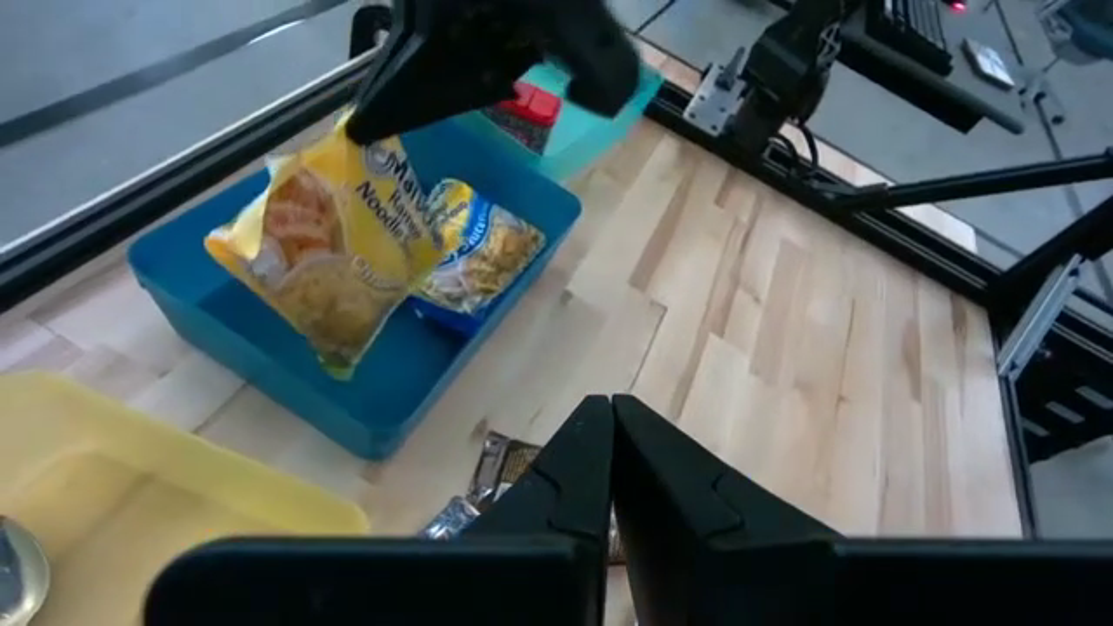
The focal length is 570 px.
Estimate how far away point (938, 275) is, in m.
0.68
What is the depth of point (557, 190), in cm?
45.7
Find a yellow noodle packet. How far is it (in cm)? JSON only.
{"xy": [334, 244], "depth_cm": 27.8}
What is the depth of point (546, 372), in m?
0.43
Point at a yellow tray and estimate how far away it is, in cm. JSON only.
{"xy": [122, 487], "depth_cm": 29.7}
